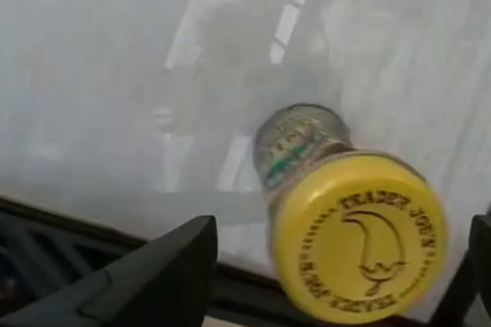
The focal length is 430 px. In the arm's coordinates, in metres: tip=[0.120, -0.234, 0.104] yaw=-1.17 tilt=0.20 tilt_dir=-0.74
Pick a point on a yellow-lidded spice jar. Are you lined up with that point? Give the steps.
Yellow-lidded spice jar: pixel (344, 219)
Going straight down, the gripper lands at: (342, 227)
Gap right in the image: about 0.001 m
Gap up in the image: about 0.002 m
Image right, in the arm's axes = (cos(yaw), sin(yaw)) = (cos(-1.17), sin(-1.17)) = (0.390, -0.921)
Image up, in the arm's axes = (-sin(yaw), cos(yaw)) = (0.921, 0.390)
Move = gap right * image right + gap up * image up = 0.001 * (0.390, -0.921) + 0.002 * (0.921, 0.390) = (0.002, 0.000) m
Target = tip + move = (0.120, -0.234) + (0.002, 0.000) = (0.122, -0.234) m
Distance to move = sqrt(0.002^2 + 0.000^2) = 0.002 m
Lined up (within 0.02 m)? 0.002 < 0.02, so yes
